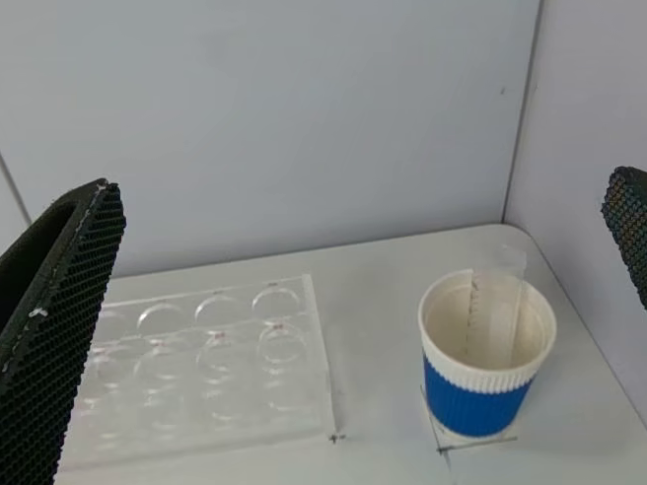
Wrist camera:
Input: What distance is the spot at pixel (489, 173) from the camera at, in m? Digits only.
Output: 0.549
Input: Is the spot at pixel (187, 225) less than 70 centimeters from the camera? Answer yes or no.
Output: yes
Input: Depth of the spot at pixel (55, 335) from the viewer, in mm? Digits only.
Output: 93
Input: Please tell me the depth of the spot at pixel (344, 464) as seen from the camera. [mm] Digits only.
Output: 404
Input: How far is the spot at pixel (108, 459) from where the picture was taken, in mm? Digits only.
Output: 412
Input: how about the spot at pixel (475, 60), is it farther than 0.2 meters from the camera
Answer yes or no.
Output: yes
